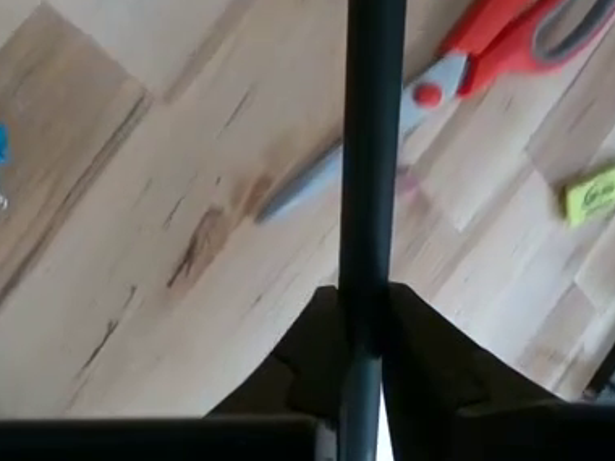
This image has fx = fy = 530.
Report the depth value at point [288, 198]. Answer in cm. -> Somewhere near 19 centimeters.
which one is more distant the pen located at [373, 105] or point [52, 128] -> Point [52, 128] is farther.
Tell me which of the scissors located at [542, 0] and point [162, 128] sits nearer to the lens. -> It looks like point [162, 128] is nearer.
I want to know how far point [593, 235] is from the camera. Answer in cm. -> Close to 28 centimeters.
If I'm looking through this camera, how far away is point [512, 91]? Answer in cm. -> 23 centimeters from the camera.
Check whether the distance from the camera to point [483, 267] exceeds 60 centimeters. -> nope
